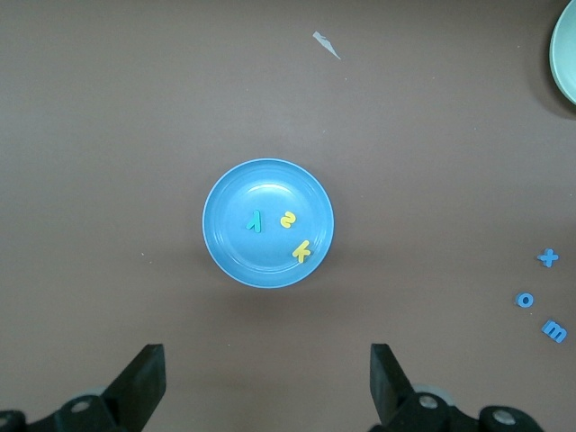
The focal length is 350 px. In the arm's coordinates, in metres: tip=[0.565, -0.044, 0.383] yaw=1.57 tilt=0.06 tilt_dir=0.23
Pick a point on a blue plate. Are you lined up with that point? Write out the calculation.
Blue plate: pixel (268, 216)
Going straight down, the gripper lands at: (281, 224)
Gap right in the image: about -0.020 m
Gap up in the image: about 0.014 m
Image right, in the arm's axes = (cos(yaw), sin(yaw)) = (cos(1.57), sin(1.57)) = (0.001, 1.000)
Image up, in the arm's axes = (-sin(yaw), cos(yaw)) = (-1.000, 0.001)
Move = gap right * image right + gap up * image up = -0.020 * (0.001, 1.000) + 0.014 * (-1.000, 0.001) = (-0.014, -0.020) m
Target = tip + move = (0.565, -0.044) + (-0.014, -0.020) = (0.551, -0.064) m
Distance to move = sqrt((-0.014)^2 + (-0.020)^2) = 0.024 m
Lined up (within 0.02 m)? 0.024 >= 0.02, so no
